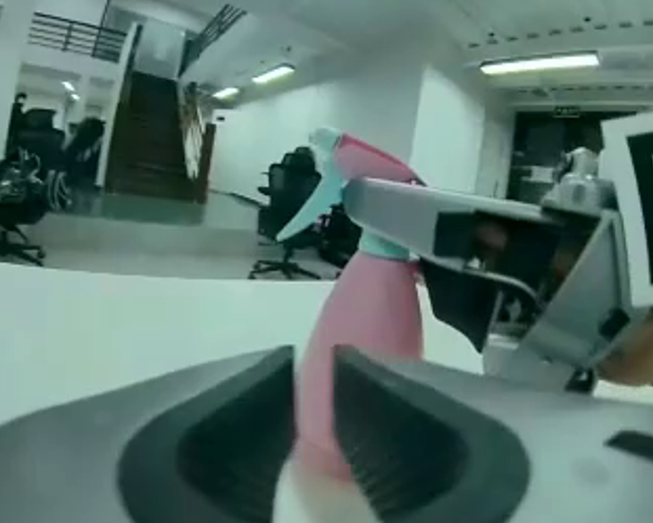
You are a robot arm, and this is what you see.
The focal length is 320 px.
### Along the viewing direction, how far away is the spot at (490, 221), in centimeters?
around 13cm

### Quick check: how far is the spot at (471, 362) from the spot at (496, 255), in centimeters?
around 35cm

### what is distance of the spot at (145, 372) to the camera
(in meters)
around 0.27m

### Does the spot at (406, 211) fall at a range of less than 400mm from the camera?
yes

